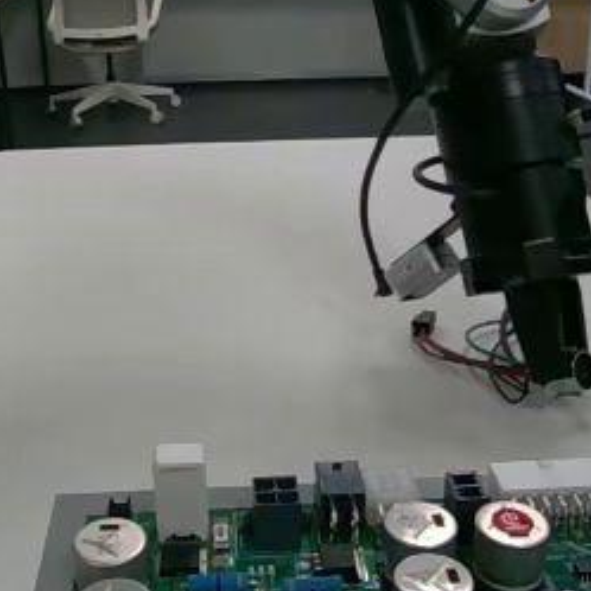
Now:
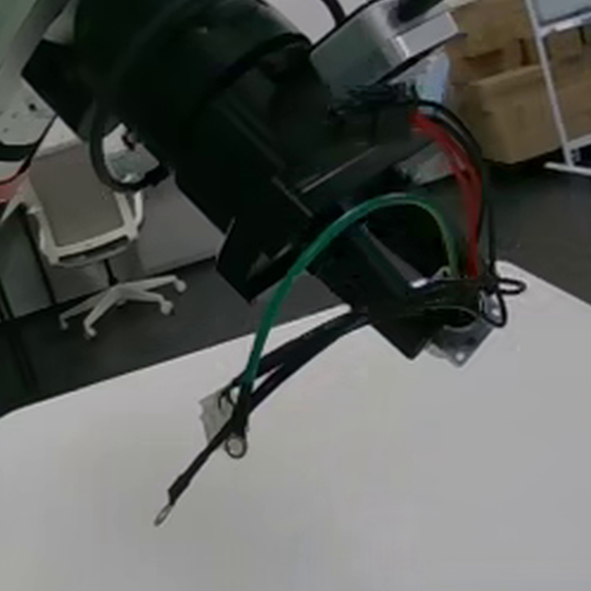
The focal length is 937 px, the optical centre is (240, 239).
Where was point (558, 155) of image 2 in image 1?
[579, 79]
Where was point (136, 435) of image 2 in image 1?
[123, 199]
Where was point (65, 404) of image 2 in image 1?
[56, 158]
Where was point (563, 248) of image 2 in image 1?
hidden
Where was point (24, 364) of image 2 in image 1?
[5, 133]
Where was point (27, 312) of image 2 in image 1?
[20, 85]
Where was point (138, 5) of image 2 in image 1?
moved
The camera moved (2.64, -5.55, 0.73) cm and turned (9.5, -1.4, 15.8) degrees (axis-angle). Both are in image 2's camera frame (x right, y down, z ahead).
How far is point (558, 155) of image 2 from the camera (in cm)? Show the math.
Same point in image 1: (579, 79)
Lens distortion: small
With the camera's turn undone = (579, 79) rotated by (-9.5, 1.4, -15.8) degrees = (562, 146)
Disparity in y = 146 − 155 = -9 px, too small to triangulate
Depth by eye ≈ 504.2 cm
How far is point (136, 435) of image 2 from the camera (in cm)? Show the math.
Same point in image 1: (123, 199)
Lens distortion: small
With the camera's turn undone = (123, 199) rotated by (-9.5, 1.4, -15.8) degrees = (160, 384)
Disparity in y = 384 − 435 = -51 px
Pixels from centre = 384 − 239 = 145 px
Depth = (focal length × move down − pixels from centre × move ahead) / disparity = (937 × (-5.55) − 145 × 0.73) / (-51) = (-5200.35 − 105.85) / (-51) = -5306.2 / (-51) = 104.0 cm
